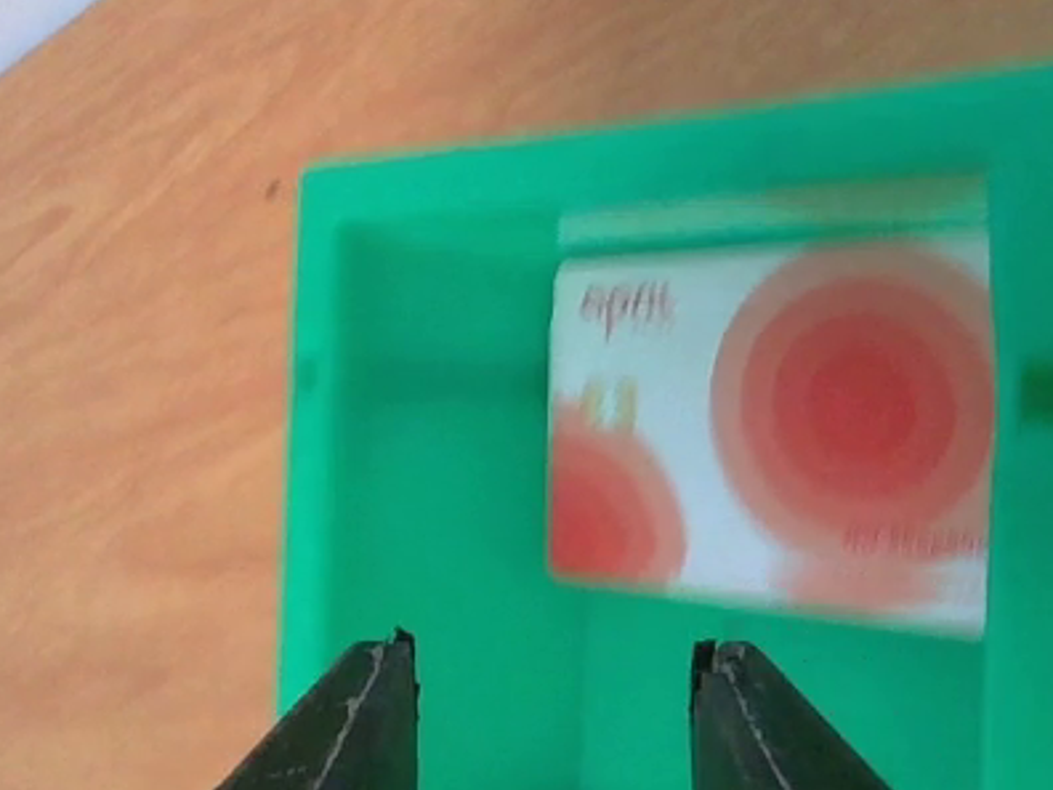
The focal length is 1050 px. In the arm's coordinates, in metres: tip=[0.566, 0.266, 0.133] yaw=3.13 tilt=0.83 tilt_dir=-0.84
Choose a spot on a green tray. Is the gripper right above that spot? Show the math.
Green tray: at (634, 134)
Going straight down, the gripper lands at: (881, 595)
Offset right in the image ≈ -0.011 m
Offset up in the image ≈ 0.063 m
Image right, in the arm's axes = (cos(yaw), sin(yaw)) = (cos(3.13), sin(3.13)) = (-1.000, 0.012)
Image up, in the arm's axes = (-sin(yaw), cos(yaw)) = (-0.012, -1.000)
Move = offset right × image right + offset up × image up = -0.011 × (-1.000, 0.012) + 0.063 × (-0.012, -1.000) = (0.010, -0.063) m
Goal = tip + move = (0.566, 0.266) + (0.010, -0.063) = (0.576, 0.203) m
Distance to move = √(0.010² + (-0.063)²) = 0.064 m
Lined up (within 0.02 m)? 0.064 ≥ 0.02, so no
